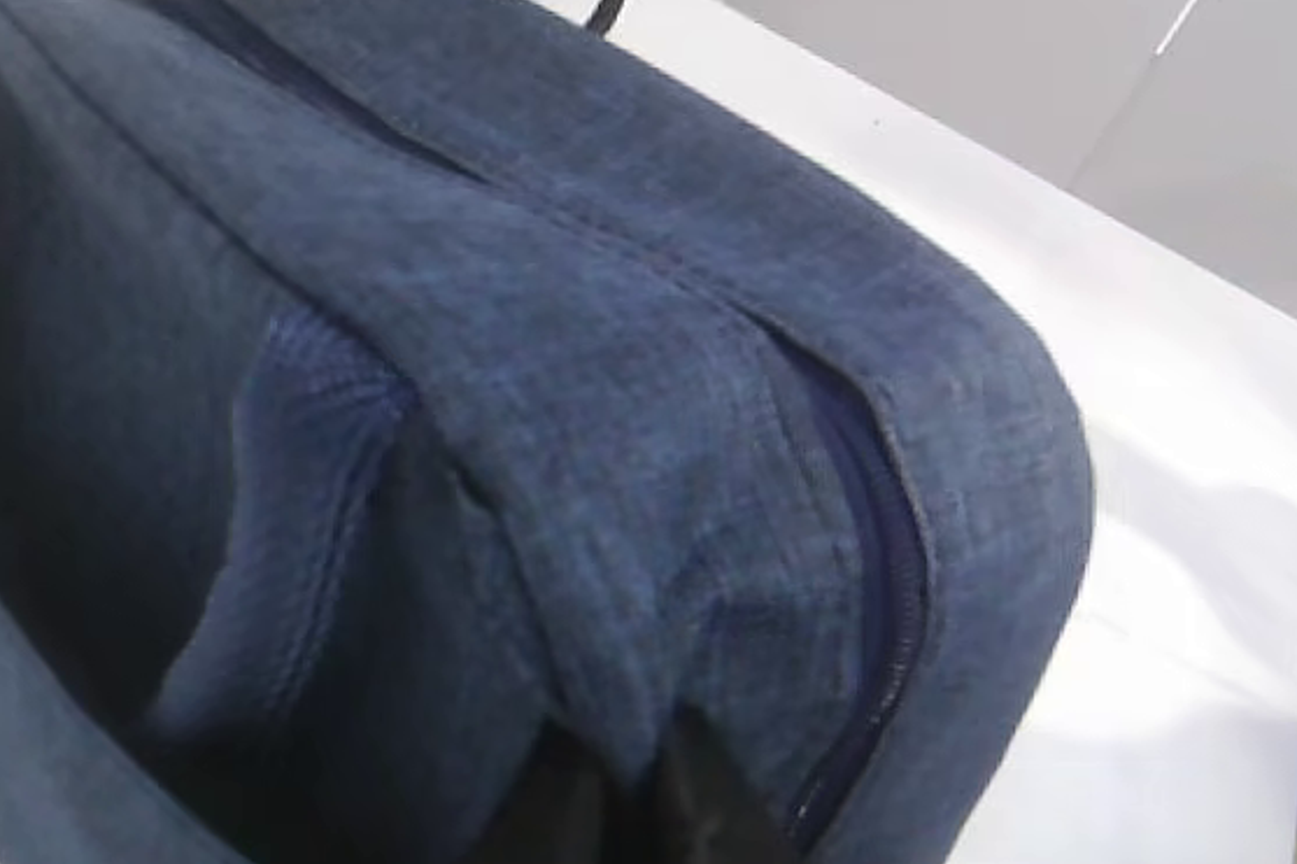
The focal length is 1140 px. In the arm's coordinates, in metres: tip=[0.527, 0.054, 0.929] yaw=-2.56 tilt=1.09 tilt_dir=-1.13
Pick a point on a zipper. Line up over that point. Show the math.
Zipper: at (881, 513)
Going straight down, the gripper lands at: (628, 790)
Gap right in the picture ≈ 0.017 m
Gap up in the picture ≈ 0.017 m
Picture right, in the arm's axes = (cos(yaw), sin(yaw)) = (cos(-2.56), sin(-2.56)) = (-0.836, -0.549)
Picture up, in the arm's axes = (-sin(yaw), cos(yaw)) = (0.549, -0.836)
Move = gap right · picture right + gap up · picture up = 0.017 · (-0.836, -0.549) + 0.017 · (0.549, -0.836) = (-0.005, -0.024) m
Goal = tip + move = (0.527, 0.054) + (-0.005, -0.024) = (0.522, 0.030) m
Distance to move = √((-0.005)² + (-0.024)²) = 0.025 m
Lined up before moving (within 0.02 m)? 0.025 ≥ 0.02, so no
